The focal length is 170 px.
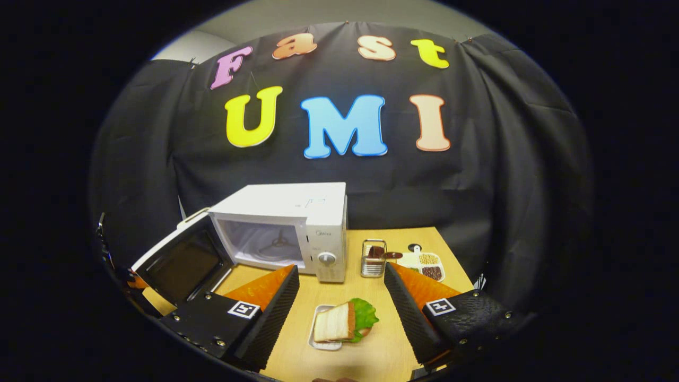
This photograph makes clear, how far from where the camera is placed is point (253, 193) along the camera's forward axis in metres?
0.57

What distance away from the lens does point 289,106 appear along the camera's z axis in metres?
0.60

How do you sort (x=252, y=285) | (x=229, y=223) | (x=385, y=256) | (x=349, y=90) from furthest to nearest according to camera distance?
(x=349, y=90)
(x=229, y=223)
(x=385, y=256)
(x=252, y=285)

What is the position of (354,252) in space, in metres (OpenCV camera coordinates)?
(0.051, 0.244, 0.587)

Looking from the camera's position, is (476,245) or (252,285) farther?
(476,245)

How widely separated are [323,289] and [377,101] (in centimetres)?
80.2

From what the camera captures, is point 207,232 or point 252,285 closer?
point 252,285

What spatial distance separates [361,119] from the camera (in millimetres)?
626

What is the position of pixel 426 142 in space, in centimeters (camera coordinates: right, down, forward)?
(37.2, -25.2, 63.5)

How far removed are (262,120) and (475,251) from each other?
123.0 centimetres

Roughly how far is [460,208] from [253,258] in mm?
904

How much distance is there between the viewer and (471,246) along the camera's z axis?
622mm

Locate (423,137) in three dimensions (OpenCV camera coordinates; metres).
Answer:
(0.357, -0.276, 0.630)

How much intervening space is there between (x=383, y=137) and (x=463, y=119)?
0.43m

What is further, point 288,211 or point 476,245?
point 476,245

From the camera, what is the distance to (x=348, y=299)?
38.3cm

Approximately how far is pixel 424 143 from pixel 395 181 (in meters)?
0.23

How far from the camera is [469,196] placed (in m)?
0.63

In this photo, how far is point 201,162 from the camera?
0.64m

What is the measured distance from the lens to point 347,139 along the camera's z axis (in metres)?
0.65

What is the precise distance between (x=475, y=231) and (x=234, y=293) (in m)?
0.93

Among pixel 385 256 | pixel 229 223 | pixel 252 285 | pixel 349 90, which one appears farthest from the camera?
pixel 349 90

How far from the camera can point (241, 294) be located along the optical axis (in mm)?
79
